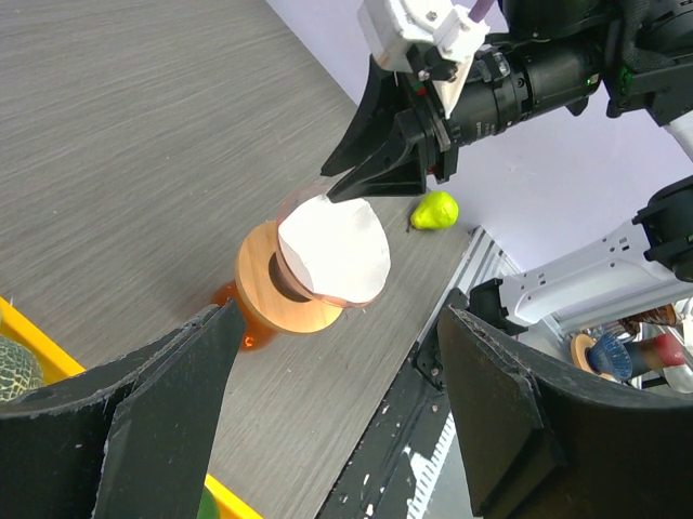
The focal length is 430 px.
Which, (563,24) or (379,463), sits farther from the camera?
(379,463)

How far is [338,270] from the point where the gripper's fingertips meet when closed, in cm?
19.3

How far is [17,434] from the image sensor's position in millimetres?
49

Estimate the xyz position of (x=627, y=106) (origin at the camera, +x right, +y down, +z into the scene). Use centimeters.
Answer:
(18.0, -10.0, 27.0)

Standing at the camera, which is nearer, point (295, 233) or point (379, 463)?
point (295, 233)

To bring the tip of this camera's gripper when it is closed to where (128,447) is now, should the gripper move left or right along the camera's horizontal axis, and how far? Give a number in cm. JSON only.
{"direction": "left", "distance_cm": 3.6}

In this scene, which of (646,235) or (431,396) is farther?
(431,396)

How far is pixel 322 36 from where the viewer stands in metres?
0.829

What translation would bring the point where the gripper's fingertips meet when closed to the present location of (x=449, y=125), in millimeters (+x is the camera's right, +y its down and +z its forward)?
(68, -104, 119)

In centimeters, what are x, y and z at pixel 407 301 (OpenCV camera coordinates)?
(9.9, 6.5, 69.9)

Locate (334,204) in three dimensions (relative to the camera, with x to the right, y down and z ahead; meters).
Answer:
(-0.012, -0.049, 0.367)

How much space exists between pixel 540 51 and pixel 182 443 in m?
0.297

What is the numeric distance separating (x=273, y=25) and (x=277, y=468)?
764 mm

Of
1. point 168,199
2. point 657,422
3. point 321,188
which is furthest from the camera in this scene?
point 168,199

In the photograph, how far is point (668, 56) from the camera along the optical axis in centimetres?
25.0

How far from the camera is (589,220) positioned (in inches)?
31.93

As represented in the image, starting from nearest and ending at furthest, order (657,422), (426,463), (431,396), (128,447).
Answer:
(657,422)
(128,447)
(426,463)
(431,396)

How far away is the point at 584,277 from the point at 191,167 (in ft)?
1.698

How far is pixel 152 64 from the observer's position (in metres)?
0.603

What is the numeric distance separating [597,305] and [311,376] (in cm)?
68.2

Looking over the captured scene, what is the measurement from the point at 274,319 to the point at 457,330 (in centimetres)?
27.7

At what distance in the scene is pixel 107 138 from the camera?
20.35 inches

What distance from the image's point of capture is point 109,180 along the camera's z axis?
1.628ft

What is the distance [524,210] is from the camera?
33.89 inches

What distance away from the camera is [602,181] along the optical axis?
760mm

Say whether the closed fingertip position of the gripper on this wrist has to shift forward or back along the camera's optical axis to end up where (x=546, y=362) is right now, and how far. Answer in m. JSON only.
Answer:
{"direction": "back", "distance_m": 0.057}

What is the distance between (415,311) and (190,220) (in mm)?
375
